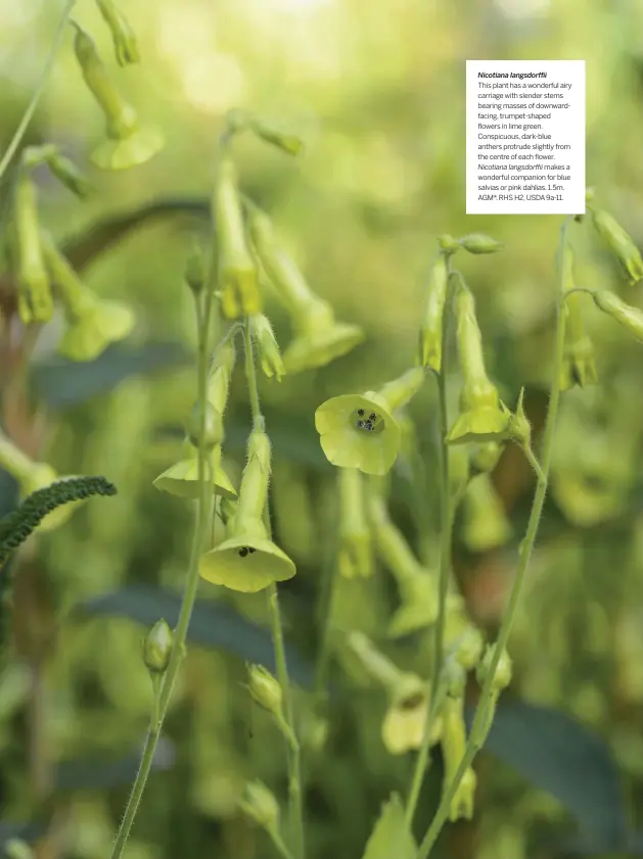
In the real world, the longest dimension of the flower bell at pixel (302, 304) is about 3.1 cm.
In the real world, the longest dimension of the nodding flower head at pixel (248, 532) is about 2.5 cm.
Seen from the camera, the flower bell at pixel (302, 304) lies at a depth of 26.3 cm.
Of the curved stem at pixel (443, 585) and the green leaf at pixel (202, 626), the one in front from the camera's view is the curved stem.
